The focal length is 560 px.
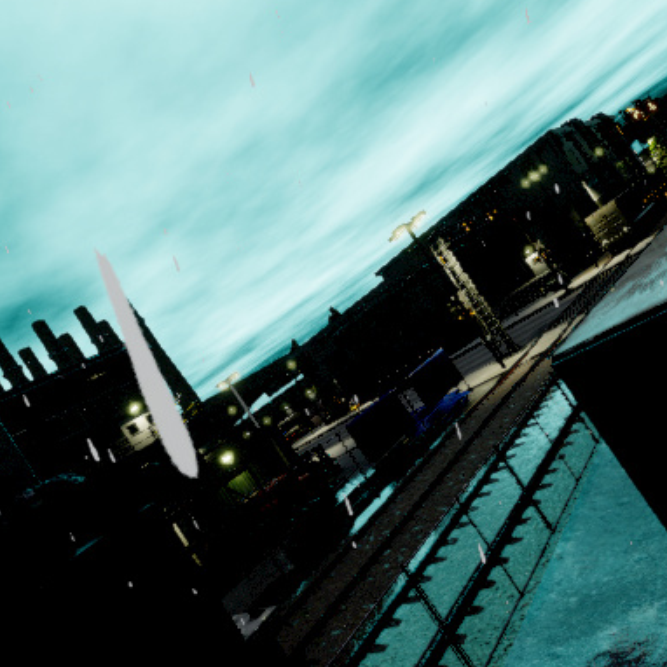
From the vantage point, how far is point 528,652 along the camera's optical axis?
8.50 meters

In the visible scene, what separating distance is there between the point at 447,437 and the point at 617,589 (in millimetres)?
15032

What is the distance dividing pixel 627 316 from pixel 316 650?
9560 mm

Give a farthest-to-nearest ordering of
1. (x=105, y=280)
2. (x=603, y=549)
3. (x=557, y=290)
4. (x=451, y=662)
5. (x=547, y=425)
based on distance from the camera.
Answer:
(x=557, y=290) → (x=547, y=425) → (x=603, y=549) → (x=451, y=662) → (x=105, y=280)

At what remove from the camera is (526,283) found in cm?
6921

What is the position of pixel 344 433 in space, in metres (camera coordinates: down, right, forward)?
(10.11, 0.98, 54.96)

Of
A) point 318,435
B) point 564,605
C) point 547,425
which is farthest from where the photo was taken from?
point 318,435

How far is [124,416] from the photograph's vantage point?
113 ft

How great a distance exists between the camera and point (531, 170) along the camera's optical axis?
82389 millimetres

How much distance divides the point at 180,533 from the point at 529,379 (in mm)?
17305

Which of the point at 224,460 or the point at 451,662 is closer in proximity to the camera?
the point at 451,662

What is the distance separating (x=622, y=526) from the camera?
11.1 metres

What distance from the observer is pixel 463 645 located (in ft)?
30.3

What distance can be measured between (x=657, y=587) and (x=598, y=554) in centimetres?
171

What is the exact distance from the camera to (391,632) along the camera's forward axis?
1097 centimetres

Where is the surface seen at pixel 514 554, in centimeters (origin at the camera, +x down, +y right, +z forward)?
(452, 363, 1137)

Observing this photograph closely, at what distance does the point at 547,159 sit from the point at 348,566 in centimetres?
7587

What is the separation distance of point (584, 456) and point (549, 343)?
1874cm

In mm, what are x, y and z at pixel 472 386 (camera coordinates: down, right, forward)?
(3313, 7952, 33833)

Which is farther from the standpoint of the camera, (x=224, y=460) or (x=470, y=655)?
(x=224, y=460)

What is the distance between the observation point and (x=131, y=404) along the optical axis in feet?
116

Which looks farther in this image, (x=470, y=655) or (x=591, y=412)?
(x=470, y=655)

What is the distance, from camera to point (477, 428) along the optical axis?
72.7 feet
